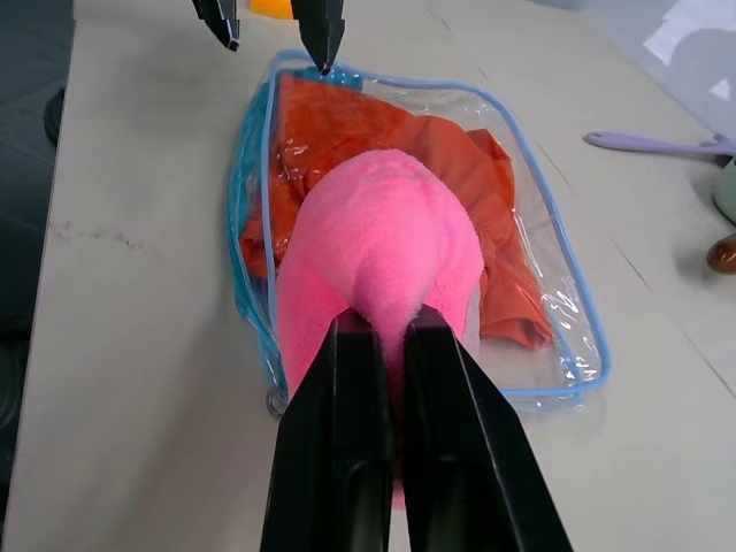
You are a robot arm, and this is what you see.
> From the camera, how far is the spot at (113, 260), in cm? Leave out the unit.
22.6
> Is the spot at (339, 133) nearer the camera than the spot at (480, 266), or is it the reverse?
spot at (480, 266)
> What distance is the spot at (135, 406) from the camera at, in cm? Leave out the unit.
18.9
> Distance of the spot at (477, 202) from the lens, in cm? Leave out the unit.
29.4
